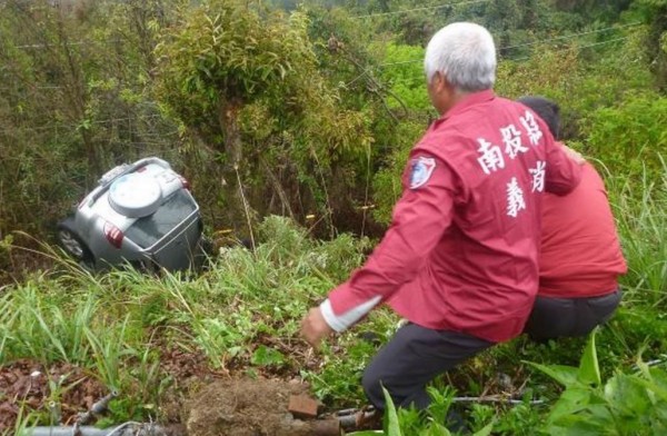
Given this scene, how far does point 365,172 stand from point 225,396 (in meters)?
9.81

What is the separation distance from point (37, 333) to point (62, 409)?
610 mm

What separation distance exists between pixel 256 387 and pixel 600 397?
165 cm

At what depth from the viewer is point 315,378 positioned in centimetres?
368

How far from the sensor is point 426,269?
2.94m

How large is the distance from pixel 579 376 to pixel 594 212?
1.17 meters

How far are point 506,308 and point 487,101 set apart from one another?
716mm

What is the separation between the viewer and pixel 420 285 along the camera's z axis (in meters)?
2.96

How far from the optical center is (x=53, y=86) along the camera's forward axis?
14789mm

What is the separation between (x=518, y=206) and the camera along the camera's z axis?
9.05ft

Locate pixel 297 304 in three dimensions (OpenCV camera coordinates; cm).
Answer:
(-21, 50, 468)

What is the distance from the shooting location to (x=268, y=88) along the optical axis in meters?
8.31

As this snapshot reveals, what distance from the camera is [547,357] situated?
3.48 metres

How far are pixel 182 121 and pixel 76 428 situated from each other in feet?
20.1

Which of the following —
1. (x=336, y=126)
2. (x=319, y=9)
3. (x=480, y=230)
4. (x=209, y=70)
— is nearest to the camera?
(x=480, y=230)

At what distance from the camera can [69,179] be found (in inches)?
592

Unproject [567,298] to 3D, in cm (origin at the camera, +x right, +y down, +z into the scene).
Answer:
(92, 32, 318)

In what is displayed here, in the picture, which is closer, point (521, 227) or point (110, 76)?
point (521, 227)

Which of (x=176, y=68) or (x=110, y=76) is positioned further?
(x=110, y=76)

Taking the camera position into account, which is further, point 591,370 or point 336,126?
point 336,126

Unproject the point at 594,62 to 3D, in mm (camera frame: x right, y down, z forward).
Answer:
(7488, -4455, 23328)

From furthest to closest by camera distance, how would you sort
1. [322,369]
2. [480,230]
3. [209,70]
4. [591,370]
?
[209,70]
[322,369]
[480,230]
[591,370]

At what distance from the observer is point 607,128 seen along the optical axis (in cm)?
746
